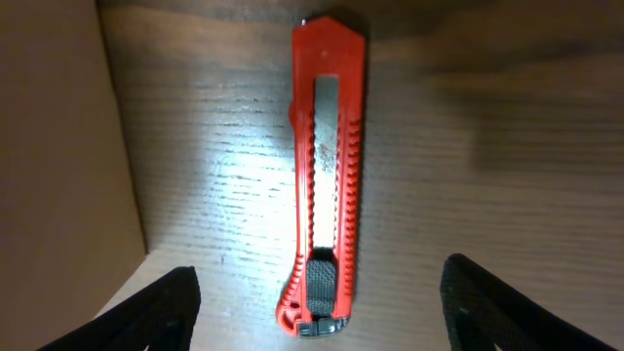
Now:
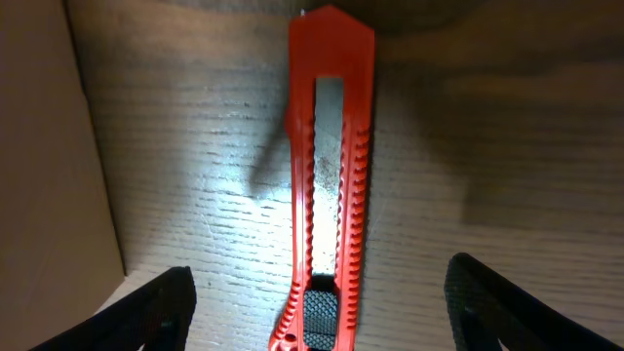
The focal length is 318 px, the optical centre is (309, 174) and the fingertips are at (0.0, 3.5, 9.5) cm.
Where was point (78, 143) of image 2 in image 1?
[110, 136]
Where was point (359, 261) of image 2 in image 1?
[354, 235]
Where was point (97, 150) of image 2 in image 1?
[124, 142]
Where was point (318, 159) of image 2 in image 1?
[318, 146]
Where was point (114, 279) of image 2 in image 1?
[136, 258]
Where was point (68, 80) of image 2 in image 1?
[102, 81]
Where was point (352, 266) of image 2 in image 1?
[348, 238]
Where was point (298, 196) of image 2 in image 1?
[301, 178]
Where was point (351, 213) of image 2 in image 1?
[346, 191]
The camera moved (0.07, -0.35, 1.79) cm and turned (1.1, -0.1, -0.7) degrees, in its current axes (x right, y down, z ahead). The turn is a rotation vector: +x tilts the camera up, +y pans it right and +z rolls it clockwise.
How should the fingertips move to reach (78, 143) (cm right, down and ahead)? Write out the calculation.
In image 1: (110, 136)
Lens distortion: small
Corrected for the turn = (110, 136) rotated by (-1.1, 0.1, 0.7) degrees = (112, 140)
Shift in x = 112 - 78 = 34 px
Pixels from centre = 112 - 309 = -197 px
Depth = (focal length × move right - pixels from centre × move ahead) / shift = (318 × 0.07 - (-197) × 1.79) / 34 = (22.26 - (-352.63)) / 34 = 374.89 / 34 = 11.0 cm
Right of the camera = (x - centre x) × depth / focal length = (78 - 309) × 11.0 / 318 = -8.0 cm
Down from the camera = (y - centre y) × depth / focal length = (143 - 174) × 11.0 / 318 = -1.1 cm
Offset = (right, down, depth) - fingertips = (-8.0, -1.1, 11.0) - (0.0, 3.5, 9.5) = (-8.0, -4.6, 1.5) cm
If I closed now, would that point be between the fingertips? no
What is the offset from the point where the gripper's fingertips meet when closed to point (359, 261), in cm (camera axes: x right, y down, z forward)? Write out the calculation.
In image 1: (354, 235)
Lens distortion: small
Corrected for the turn = (354, 235) rotated by (-1.1, 0.1, 0.7) degrees = (354, 242)
Shift in y = 242 - 261 = -19 px
Pixels from centre = 242 - 174 = 68 px
Depth = (focal length × move down - pixels from centre × move ahead) / shift = (318 × (-0.35) - 68 × 1.79) / (-19) = (-111.3 - 121.72) / (-19) = -233.02 / (-19) = 12.3 cm
Right of the camera = (x - centre x) × depth / focal length = (359 - 309) × 12.3 / 318 = 1.9 cm
Down from the camera = (y - centre y) × depth / focal length = (261 - 174) × 12.3 / 318 = 3.4 cm
Offset = (right, down, depth) - fingertips = (1.9, 3.4, 12.3) - (0.0, 3.5, 9.5) = (1.9, -0.1, 2.8) cm
If I closed now, would that point be between the fingertips? no
